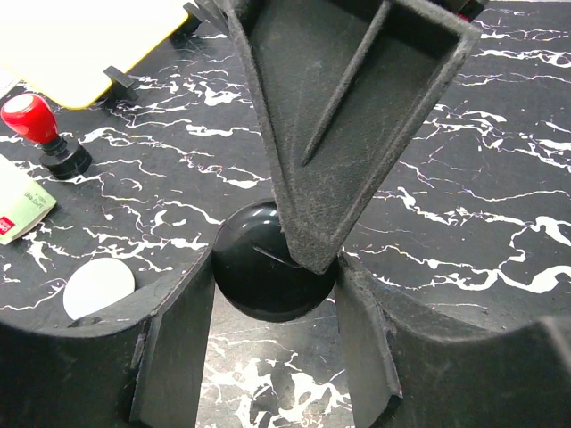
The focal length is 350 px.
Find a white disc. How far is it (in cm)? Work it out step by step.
Position in the image: (103, 281)
Edges: (63, 301), (128, 268)
Size in pixels = √((128 - 63)² + (301 - 268)²) = 73 px
True size ≈ 5.0 cm
Distance from the camera = focal length × true size / size in pixels = 350 × 5.0 / 73 = 24.0 cm
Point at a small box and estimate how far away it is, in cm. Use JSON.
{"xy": [24, 201], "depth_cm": 29.3}
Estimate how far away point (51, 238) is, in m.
0.301
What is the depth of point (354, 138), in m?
0.102
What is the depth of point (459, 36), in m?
0.084
